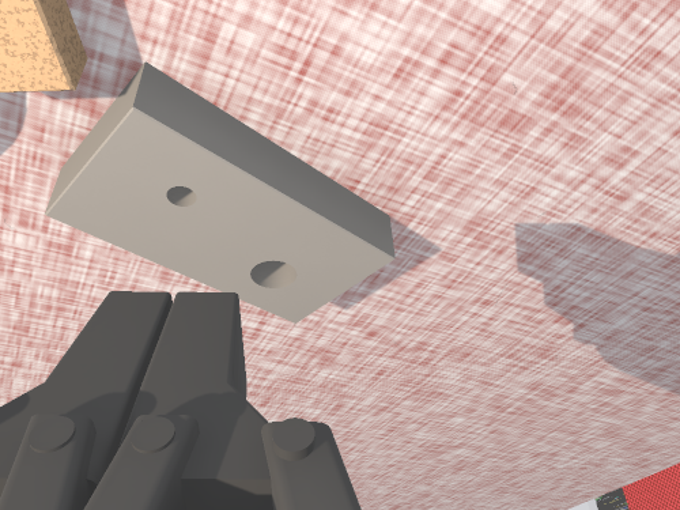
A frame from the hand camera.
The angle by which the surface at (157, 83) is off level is 90 deg.
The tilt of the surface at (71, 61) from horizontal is 89 deg.
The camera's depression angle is 38 deg.
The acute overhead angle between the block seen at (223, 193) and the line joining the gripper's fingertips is 42 deg.
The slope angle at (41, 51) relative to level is 0 deg.
